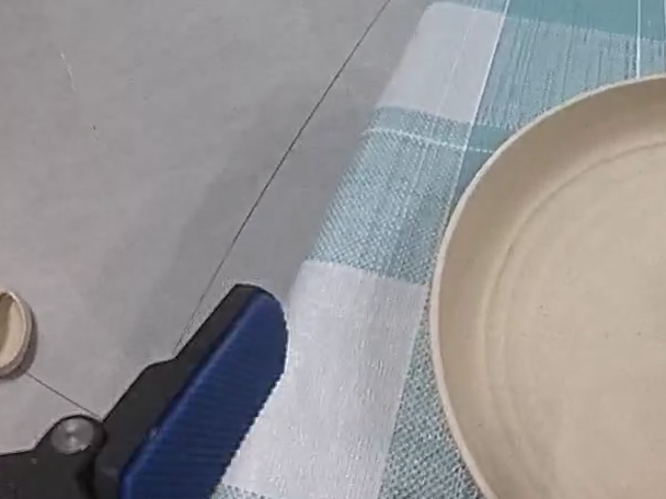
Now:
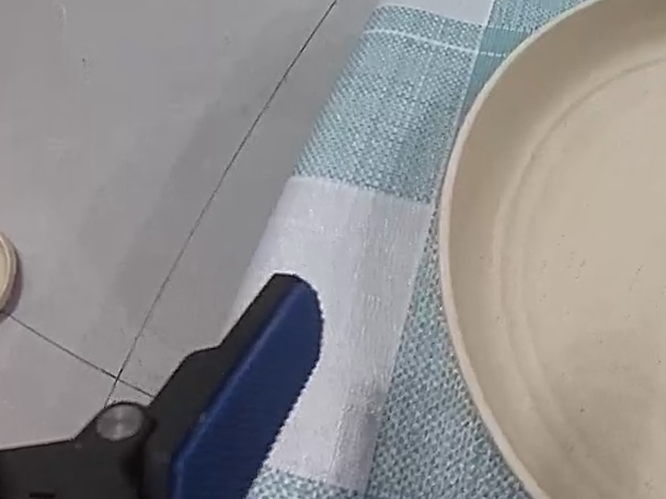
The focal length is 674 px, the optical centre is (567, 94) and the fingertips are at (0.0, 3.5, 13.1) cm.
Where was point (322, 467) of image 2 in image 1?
out of view
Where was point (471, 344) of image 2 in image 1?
[458, 403]
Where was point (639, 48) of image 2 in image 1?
[611, 142]
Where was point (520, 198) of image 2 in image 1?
[503, 279]
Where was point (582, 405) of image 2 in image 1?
[557, 453]
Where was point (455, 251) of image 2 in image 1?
[444, 324]
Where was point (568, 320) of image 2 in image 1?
[545, 382]
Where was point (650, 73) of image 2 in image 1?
[620, 164]
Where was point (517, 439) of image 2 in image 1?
[497, 482]
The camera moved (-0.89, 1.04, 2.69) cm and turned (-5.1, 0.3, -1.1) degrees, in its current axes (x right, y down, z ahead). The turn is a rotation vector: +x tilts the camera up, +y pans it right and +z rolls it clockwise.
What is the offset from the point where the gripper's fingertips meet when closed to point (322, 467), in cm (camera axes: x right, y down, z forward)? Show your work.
Same point in image 1: out of view, so can't triangulate
Estimated depth ≈ 11.8 cm
Right of the camera ≈ -5.1 cm
Down from the camera ≈ 7.8 cm
From the fingertips = (right, down, depth) - fingertips = (-5.1, 7.8, 11.8) - (0.0, 3.5, 13.1) = (-5.1, 4.3, -1.3) cm
Between the fingers? no
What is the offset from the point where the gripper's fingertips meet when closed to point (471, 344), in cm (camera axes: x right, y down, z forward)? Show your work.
Same point in image 1: (458, 403)
Lens distortion: too large to triangulate
Estimated depth ≈ 12.6 cm
Right of the camera ≈ -1.9 cm
Down from the camera ≈ 5.0 cm
From the fingertips = (right, down, depth) - fingertips = (-1.9, 5.0, 12.6) - (0.0, 3.5, 13.1) = (-1.9, 1.5, -0.5) cm
Between the fingers? maybe
